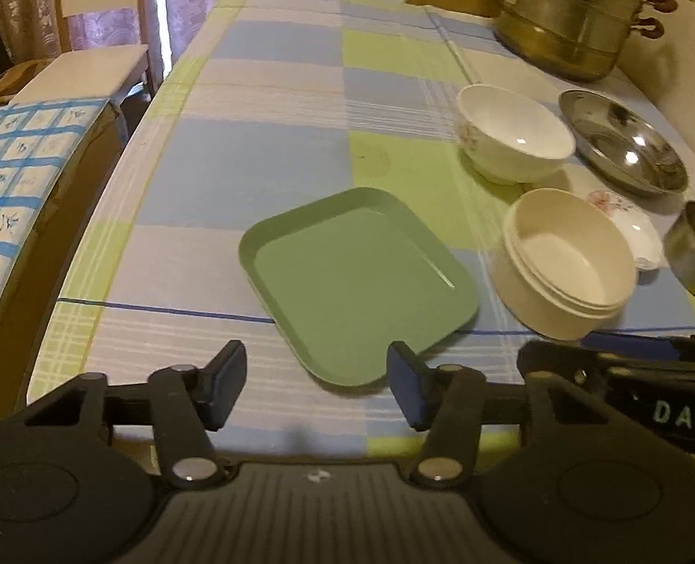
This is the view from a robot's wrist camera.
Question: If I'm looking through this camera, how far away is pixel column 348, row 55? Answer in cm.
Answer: 51.0 centimetres.

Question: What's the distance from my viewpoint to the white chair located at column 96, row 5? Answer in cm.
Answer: 102.6 centimetres.

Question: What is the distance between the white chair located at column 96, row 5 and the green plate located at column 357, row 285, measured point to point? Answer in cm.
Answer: 149.2 centimetres.

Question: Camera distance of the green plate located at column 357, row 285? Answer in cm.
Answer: 28.9 centimetres.

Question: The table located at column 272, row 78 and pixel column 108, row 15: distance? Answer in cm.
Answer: 150.2 centimetres.

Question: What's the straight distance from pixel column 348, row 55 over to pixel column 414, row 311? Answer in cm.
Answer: 40.1 centimetres.

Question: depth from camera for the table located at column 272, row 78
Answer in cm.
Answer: 44.9 centimetres.

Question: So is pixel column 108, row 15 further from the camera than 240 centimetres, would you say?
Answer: No.

